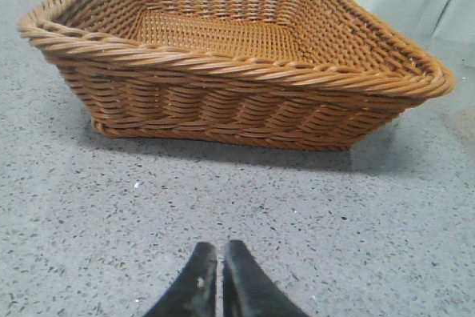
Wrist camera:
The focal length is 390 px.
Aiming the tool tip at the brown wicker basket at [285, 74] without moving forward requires 1.4 inches right and 2.0 inches up.
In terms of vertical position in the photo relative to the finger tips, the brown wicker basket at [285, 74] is further up.
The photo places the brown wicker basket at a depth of 7.7 inches.
